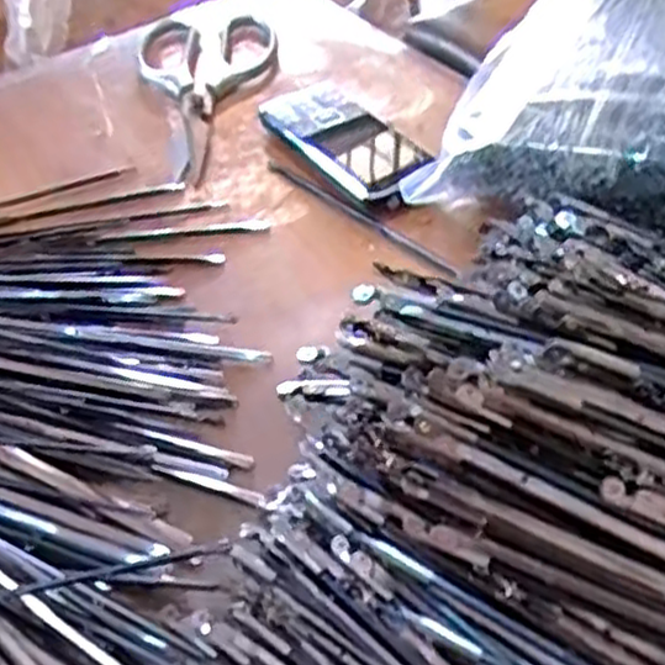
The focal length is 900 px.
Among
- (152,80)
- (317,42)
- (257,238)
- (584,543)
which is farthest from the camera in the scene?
(317,42)

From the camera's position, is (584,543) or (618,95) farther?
(618,95)

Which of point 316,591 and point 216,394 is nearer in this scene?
point 316,591

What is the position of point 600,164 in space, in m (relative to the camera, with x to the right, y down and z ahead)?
(0.125, -0.078, 0.434)

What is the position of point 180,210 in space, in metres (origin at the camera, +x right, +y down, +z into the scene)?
(-0.085, -0.069, 0.507)

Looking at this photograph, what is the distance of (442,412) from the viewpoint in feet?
0.914

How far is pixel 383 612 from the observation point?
11.27 inches

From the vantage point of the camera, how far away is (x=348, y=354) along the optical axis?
0.304 m

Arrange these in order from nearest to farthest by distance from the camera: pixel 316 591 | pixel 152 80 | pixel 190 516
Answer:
pixel 316 591 → pixel 190 516 → pixel 152 80

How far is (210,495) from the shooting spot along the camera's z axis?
0.363 metres

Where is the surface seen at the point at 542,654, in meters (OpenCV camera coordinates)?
(0.061, 0.094, 0.260)

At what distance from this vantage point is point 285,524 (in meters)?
0.319

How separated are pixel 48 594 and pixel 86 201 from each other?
27.4 cm

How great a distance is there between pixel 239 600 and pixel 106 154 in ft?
1.219

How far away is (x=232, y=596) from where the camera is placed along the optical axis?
12.49 inches

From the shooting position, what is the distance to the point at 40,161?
0.623 metres

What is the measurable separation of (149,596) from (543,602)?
0.463 feet

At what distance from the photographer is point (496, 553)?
271 millimetres

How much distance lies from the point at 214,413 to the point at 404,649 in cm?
15.0

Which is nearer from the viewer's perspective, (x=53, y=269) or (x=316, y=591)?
(x=316, y=591)

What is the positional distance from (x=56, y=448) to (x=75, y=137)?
1.056 ft

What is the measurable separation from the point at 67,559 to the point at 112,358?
0.108 m

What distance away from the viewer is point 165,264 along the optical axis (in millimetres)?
472
